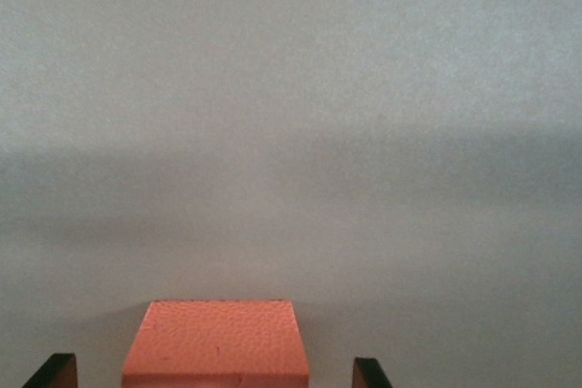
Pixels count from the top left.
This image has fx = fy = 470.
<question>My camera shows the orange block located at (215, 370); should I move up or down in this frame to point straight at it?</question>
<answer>Up.</answer>
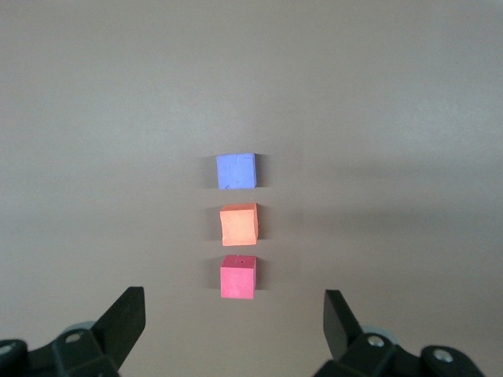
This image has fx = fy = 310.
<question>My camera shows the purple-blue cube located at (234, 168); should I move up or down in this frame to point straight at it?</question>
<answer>Up.</answer>
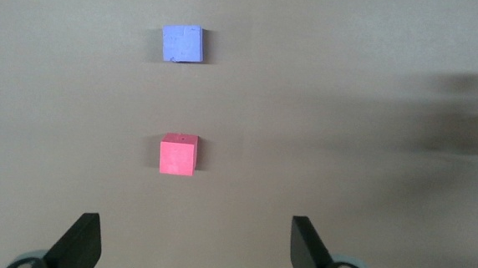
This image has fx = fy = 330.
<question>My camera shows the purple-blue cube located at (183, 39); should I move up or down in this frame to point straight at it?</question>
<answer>Up.</answer>
